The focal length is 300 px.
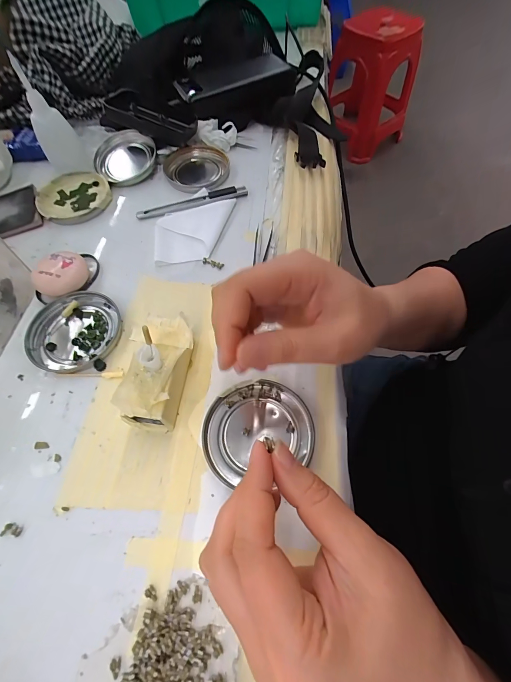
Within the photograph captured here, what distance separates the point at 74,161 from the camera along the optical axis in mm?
366

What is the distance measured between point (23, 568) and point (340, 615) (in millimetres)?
202

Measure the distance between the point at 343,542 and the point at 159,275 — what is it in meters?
0.265

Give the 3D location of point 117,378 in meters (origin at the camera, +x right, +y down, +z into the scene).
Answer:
(-0.114, 0.031, 0.251)

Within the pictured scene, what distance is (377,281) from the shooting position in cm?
170.1

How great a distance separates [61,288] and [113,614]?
252 mm

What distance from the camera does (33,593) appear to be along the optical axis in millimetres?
189

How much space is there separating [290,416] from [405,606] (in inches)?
4.86

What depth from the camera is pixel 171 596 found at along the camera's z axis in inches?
7.23

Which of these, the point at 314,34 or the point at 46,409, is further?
the point at 314,34

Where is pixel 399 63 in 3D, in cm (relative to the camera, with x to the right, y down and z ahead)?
(68.3, -131.2, 143.1)

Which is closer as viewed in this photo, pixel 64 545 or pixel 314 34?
pixel 64 545

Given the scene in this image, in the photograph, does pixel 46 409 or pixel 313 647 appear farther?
pixel 46 409

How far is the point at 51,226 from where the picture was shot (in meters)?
0.334

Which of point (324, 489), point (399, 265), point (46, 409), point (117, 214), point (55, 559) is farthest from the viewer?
point (399, 265)

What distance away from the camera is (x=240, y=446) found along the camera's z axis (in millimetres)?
226

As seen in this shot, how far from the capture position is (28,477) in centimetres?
21.8

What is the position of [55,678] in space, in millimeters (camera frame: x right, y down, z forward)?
(-113, 190, 170)

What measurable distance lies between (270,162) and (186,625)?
44.0 cm

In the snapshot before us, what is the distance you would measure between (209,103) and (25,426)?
41.4cm

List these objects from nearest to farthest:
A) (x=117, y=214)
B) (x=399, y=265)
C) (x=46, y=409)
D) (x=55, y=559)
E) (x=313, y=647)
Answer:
(x=313, y=647)
(x=55, y=559)
(x=46, y=409)
(x=117, y=214)
(x=399, y=265)

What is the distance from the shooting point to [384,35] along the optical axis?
136.9 cm

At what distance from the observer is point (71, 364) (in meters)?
0.259
